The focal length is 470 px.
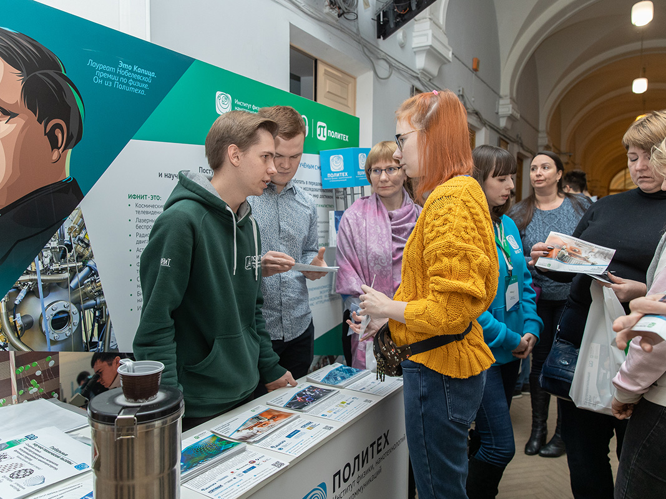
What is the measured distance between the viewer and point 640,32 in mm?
10274

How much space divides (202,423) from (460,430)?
2.63ft

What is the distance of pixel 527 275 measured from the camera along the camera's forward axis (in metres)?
2.39

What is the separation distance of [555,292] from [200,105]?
2390 millimetres

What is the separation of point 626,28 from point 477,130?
17.8 ft

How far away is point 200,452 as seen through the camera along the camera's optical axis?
1280 millimetres

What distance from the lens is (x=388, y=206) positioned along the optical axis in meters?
2.91

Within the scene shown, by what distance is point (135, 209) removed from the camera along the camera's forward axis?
1.91 meters

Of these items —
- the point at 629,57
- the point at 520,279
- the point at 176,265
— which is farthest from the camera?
the point at 629,57

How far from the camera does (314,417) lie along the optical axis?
5.07 ft

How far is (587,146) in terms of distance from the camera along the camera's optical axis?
1987cm

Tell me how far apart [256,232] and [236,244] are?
7.1 inches

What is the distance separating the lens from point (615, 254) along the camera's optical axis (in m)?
1.93

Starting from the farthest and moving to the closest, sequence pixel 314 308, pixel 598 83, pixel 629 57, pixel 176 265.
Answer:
1. pixel 598 83
2. pixel 629 57
3. pixel 314 308
4. pixel 176 265

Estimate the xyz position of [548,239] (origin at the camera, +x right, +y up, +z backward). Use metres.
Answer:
(0.90, 0.04, -1.96)

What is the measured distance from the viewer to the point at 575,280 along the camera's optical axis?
2035 mm

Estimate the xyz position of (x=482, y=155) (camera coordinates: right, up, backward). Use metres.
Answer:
(0.73, 0.46, -2.28)

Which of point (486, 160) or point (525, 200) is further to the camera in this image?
point (525, 200)

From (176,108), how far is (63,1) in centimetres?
58

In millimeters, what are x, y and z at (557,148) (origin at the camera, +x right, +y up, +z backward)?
(6475, 2930, -13571)

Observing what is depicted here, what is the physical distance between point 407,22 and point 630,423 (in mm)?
4092

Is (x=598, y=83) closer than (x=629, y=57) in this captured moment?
No

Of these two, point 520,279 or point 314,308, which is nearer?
point 520,279
